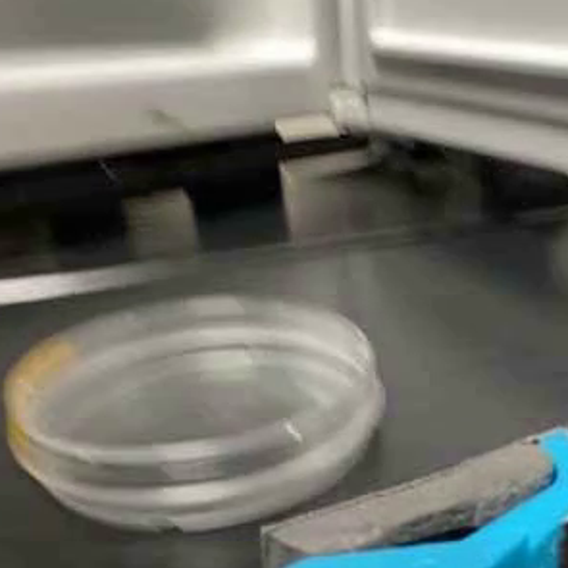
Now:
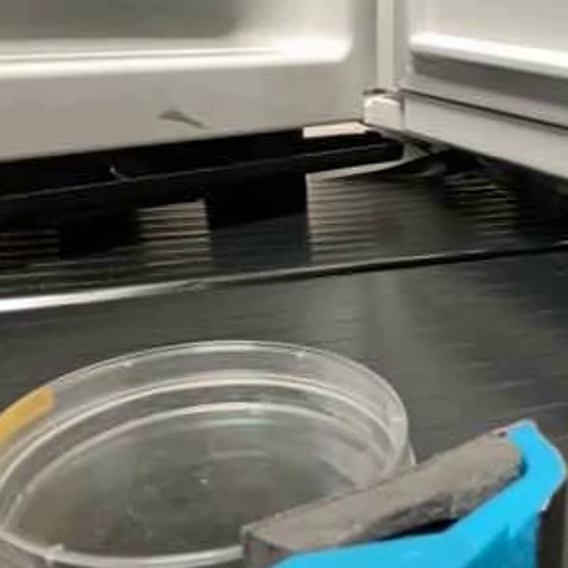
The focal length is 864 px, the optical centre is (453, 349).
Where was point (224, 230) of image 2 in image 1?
[208, 220]
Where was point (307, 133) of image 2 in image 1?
[279, 126]
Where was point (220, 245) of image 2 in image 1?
[205, 233]
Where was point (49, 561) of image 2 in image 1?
[82, 455]
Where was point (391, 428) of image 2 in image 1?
[361, 363]
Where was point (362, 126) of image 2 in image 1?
[330, 117]
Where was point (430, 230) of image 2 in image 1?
[399, 214]
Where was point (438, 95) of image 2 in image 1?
[397, 89]
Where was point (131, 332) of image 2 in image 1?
[130, 303]
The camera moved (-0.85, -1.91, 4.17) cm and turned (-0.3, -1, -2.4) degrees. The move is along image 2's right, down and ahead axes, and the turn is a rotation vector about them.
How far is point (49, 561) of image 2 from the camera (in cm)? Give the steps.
Same point in image 1: (82, 455)
Lens distortion: small
Without the rotation = (82, 455) rotated by (0.3, 1, 2.4) degrees = (96, 434)
Disparity in y = 434 - 561 = -127 px
Pixels from centre = 434 - 349 = 85 px
Depth = (focal length * move down - pixels from centre * move ahead) / disparity = (864 * (-1.91) - 85 * 4.17) / (-127) = (-1650.24 - 354.45) / (-127) = -2004.69 / (-127) = 15.8 cm
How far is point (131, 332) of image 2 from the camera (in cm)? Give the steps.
Same point in image 1: (130, 303)
Lens distortion: small
Without the rotation = (130, 303) rotated by (0.3, 1, 2.4) degrees = (149, 286)
Disparity in y = 286 - 332 = -46 px
Pixels from centre = 286 - 349 = -63 px
Depth = (focal length * move down - pixels from centre * move ahead) / disparity = (864 * (-1.91) - (-63) * 4.17) / (-46) = (-1650.24 - (-262.71)) / (-46) = -1387.53 / (-46) = 30.2 cm
